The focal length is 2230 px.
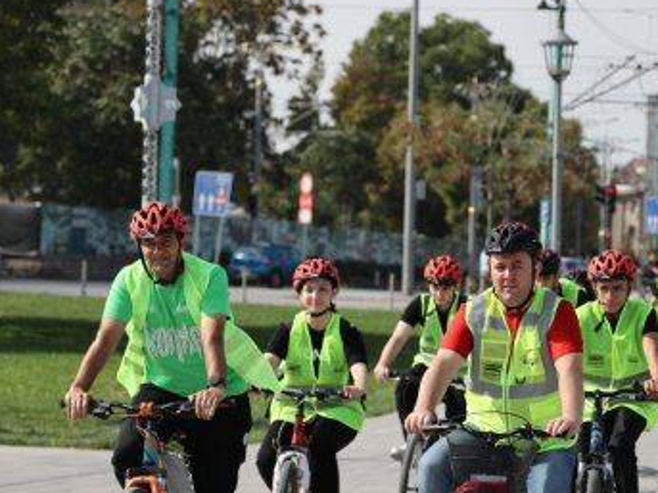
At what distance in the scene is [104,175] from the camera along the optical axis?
69.1 m

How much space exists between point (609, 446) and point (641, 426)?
22 cm

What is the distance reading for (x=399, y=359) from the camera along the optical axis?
98.3 feet

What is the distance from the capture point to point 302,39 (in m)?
65.5

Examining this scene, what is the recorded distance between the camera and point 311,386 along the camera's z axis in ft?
35.3

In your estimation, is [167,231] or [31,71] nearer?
[167,231]

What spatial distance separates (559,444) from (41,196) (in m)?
64.4

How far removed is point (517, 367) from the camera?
7864mm

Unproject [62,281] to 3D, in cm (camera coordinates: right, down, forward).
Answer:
(-750, 97, 6271)

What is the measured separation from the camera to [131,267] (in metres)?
8.18

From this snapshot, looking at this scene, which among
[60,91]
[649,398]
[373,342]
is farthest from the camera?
[60,91]

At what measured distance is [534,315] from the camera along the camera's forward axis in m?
7.84

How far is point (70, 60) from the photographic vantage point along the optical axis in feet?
222

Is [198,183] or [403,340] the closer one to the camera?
[403,340]

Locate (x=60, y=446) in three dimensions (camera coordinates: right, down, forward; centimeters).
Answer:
(-212, 158, 1761)

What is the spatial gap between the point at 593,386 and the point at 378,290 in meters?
54.9

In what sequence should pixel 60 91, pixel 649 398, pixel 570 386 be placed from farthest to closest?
pixel 60 91
pixel 649 398
pixel 570 386

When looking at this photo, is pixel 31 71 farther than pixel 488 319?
Yes

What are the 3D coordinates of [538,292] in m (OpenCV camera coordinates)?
(0.74, 0.16, 7.89)

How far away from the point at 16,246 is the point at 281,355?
5476 centimetres

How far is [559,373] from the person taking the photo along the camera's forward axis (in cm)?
781

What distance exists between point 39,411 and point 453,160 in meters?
51.7

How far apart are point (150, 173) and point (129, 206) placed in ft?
163
